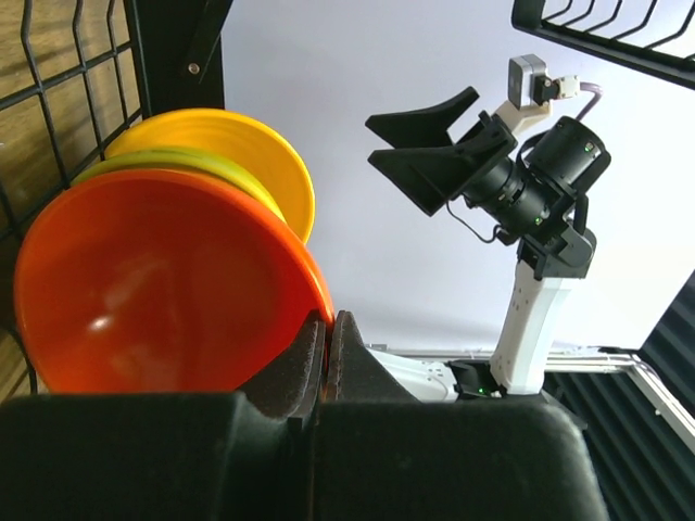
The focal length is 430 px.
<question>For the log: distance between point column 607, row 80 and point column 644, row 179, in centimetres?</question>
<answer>Around 20.1 centimetres.</answer>
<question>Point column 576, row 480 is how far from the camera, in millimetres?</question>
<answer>Around 30 millimetres.</answer>
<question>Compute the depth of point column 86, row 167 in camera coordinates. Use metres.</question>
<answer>Around 0.232 metres.</answer>
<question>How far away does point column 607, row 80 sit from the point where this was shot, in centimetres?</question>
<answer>Around 65.1 centimetres.</answer>
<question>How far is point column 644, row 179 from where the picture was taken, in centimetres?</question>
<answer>Around 74.0 centimetres.</answer>
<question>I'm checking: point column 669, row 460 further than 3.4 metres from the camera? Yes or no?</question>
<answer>No.</answer>
